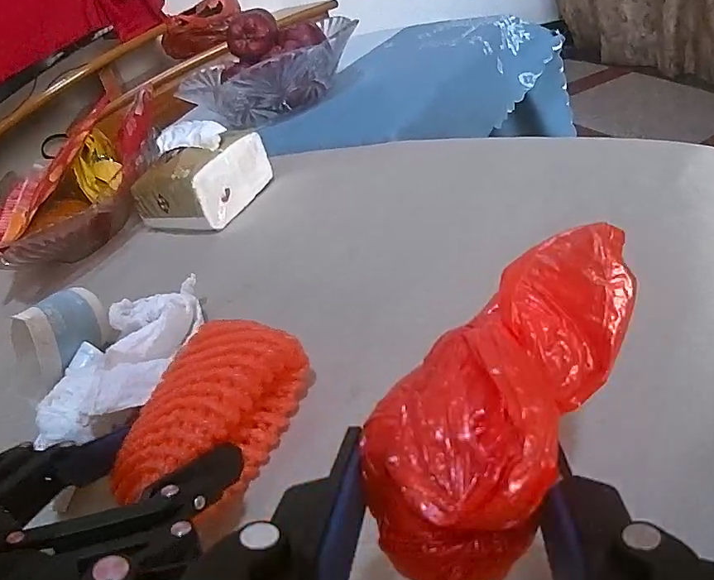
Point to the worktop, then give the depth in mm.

417,241, 311 mm

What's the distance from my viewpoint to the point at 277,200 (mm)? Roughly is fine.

About 429 mm

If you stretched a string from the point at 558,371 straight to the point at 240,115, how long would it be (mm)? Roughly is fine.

About 594 mm

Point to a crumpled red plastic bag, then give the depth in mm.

500,431, 93 mm

